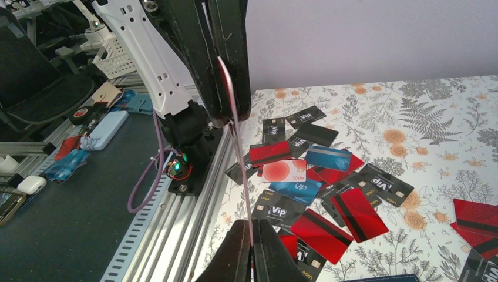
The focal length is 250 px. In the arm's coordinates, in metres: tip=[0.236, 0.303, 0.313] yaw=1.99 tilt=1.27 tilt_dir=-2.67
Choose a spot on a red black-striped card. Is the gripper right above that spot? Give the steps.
Red black-striped card: pixel (265, 154)
Going straight down, the gripper lands at: (255, 232)
Gap right in the picture ≈ -0.030 m, ignoring height (the point only appears right of the landing spot because of the viewpoint)
Gap up in the picture ≈ 0.335 m
Picture right, in the arm's axes = (cos(yaw), sin(yaw)) = (cos(1.99), sin(1.99)) = (-0.407, 0.913)
Picture up, in the arm's axes = (-sin(yaw), cos(yaw)) = (-0.913, -0.407)
Move = gap right * picture right + gap up * picture up = -0.030 * (-0.407, 0.913) + 0.335 * (-0.913, -0.407) = (-0.294, -0.164) m
Target = tip + move = (0.236, 0.303) + (-0.294, -0.164) = (-0.058, 0.139) m
Length of the move = sqrt((-0.294)^2 + (-0.164)^2) = 0.337 m
Lined up (within 0.02 m)? 0.337 >= 0.02, so no
